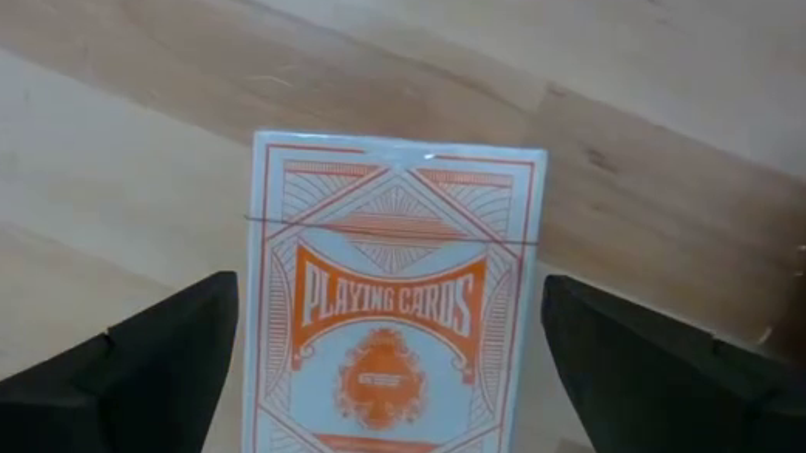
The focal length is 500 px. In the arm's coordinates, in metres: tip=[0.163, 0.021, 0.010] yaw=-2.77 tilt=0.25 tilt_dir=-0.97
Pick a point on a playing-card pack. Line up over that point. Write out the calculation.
Playing-card pack: at (390, 237)
Where the gripper would land: (394, 290)
Error right in the image ≈ -0.001 m
Error up in the image ≈ 0.012 m
Image right, in the arm's axes = (cos(yaw), sin(yaw)) = (cos(-2.77), sin(-2.77)) = (-0.932, -0.363)
Image up, in the arm's axes = (-sin(yaw), cos(yaw)) = (0.363, -0.932)
Move = error right * image right + error up * image up = -0.001 * (-0.932, -0.363) + 0.012 * (0.363, -0.932) = (0.005, -0.011) m
New position = tip + move = (0.163, 0.021) + (0.005, -0.011) = (0.168, 0.010) m
Length of the move = sqrt(0.005^2 + (-0.011)^2) = 0.012 m
Lined up to begin with (within 0.02 m)? 0.012 < 0.02, so yes
